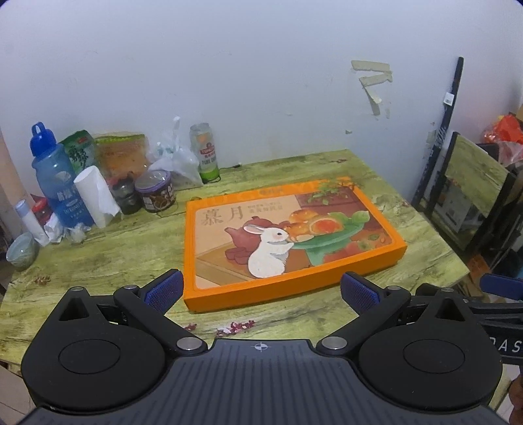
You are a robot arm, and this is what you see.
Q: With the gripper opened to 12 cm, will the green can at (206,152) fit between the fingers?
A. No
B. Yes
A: B. Yes
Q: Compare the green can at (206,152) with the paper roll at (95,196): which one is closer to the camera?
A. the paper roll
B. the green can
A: A. the paper roll
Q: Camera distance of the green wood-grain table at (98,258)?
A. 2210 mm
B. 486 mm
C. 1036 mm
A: B. 486 mm
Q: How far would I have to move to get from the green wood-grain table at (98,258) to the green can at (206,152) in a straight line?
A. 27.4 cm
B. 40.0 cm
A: B. 40.0 cm
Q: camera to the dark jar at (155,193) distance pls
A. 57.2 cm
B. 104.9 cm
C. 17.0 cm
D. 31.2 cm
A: A. 57.2 cm
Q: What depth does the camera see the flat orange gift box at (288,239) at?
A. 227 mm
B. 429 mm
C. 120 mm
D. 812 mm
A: B. 429 mm
